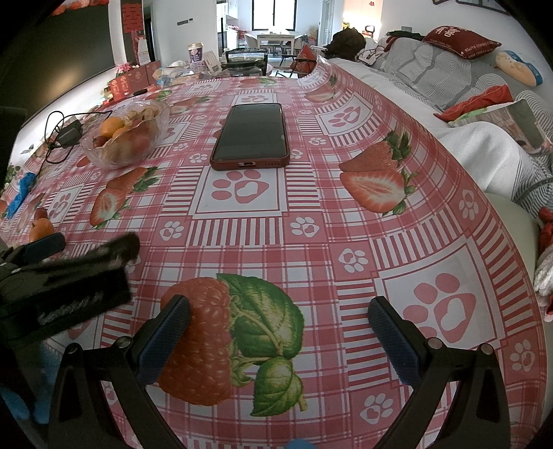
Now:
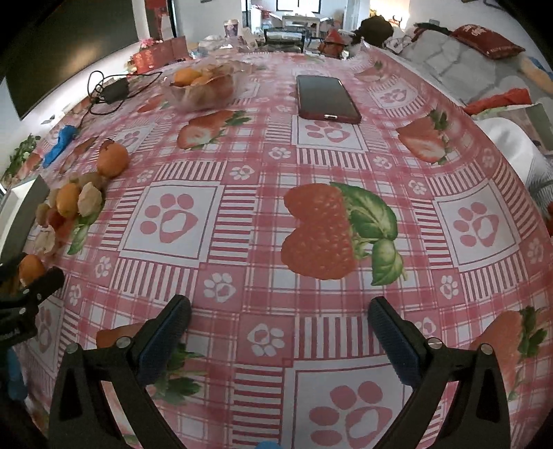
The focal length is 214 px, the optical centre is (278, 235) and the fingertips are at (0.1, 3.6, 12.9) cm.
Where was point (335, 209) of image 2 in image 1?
[216, 316]
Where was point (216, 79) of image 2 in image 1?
[131, 130]
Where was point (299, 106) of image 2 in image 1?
[213, 154]
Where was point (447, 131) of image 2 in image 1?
[409, 161]
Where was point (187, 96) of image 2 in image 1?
[101, 156]
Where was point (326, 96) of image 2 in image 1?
[252, 133]
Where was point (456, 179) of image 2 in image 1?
[417, 236]
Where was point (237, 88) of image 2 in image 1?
[160, 134]
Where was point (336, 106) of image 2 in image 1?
[260, 145]
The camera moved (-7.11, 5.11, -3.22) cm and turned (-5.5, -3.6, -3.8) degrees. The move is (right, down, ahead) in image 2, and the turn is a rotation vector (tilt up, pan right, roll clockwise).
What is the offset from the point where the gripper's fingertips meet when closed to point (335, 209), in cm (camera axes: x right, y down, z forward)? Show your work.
Match in image 1: (216, 316)
Lens distortion: small
Without the rotation = (216, 316) rotated by (5.5, 3.6, 3.8) degrees = (228, 289)
Disparity in x = 228 − 335 = -107 px
Pixels from centre = 228 − 278 = -50 px
Depth = (focal length × move right − pixels from centre × move ahead) / disparity = (214 × (-7.11) − (-50) × (-3.22)) / (-107) = (-1521.54 − 161) / (-107) = -1682.54 / (-107) = 15.7 cm
Right of the camera ≈ 4.3 cm
Down from the camera ≈ -2.0 cm
Offset = (right, down, depth) − fingertips = (4.3, -2.0, 15.7) − (0.1, 3.6, 12.9) = (4.2, -5.6, 2.8) cm
Between the fingers? no
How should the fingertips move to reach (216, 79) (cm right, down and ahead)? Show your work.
Match in image 1: (131, 130)
Lens distortion: too large to triangulate
Estimated depth ≈ 18.9 cm
Right of the camera ≈ -7.1 cm
Down from the camera ≈ -17.9 cm
Offset = (right, down, depth) − fingertips = (-7.1, -17.9, 18.9) − (0.1, 3.6, 12.9) = (-7.2, -21.5, 6.0) cm
Between the fingers? no
